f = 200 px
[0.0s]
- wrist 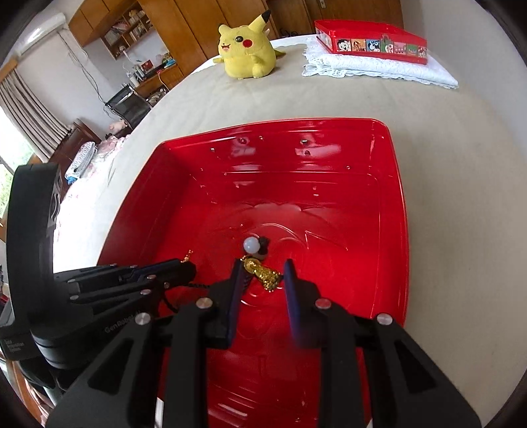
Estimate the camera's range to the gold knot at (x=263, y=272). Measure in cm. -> around 11.6 cm
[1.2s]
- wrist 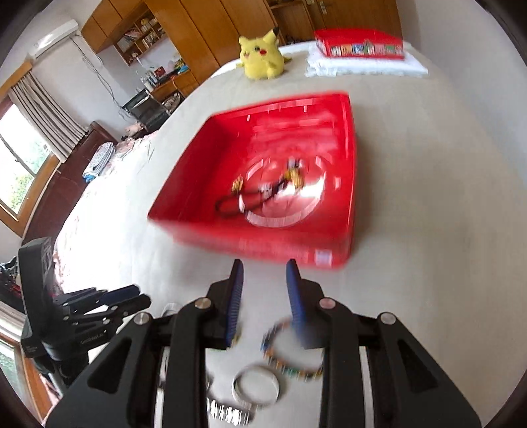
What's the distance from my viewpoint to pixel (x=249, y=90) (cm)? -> around 51.2 cm
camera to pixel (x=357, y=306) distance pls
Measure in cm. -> around 16.3 cm
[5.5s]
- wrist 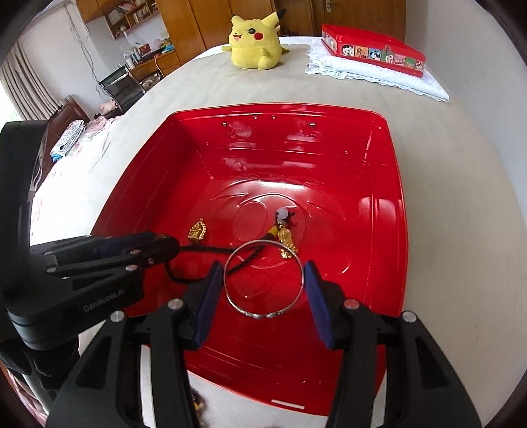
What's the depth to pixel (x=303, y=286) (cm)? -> around 15.7 cm
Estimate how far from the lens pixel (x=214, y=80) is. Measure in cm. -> around 41.4 cm
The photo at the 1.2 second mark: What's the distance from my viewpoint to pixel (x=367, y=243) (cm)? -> around 19.1 cm
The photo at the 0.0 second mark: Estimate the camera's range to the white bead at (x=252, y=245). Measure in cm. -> around 13.0 cm
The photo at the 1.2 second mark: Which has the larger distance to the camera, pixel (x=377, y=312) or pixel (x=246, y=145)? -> pixel (x=246, y=145)
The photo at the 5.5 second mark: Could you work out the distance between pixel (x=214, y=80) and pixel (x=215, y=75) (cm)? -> around 5.0 cm
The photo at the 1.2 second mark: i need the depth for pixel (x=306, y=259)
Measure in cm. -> around 18.2 cm
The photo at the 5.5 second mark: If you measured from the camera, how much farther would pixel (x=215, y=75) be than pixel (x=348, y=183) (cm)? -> around 24.2 cm
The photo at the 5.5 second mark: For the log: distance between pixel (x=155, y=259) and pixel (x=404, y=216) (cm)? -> around 17.0 cm
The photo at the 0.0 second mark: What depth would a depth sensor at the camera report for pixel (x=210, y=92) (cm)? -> around 43.5 cm
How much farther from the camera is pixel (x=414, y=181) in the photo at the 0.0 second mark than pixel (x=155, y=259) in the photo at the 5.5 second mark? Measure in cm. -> 3.1 cm
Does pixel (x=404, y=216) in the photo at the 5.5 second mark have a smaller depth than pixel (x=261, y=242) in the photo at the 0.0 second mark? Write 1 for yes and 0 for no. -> 1
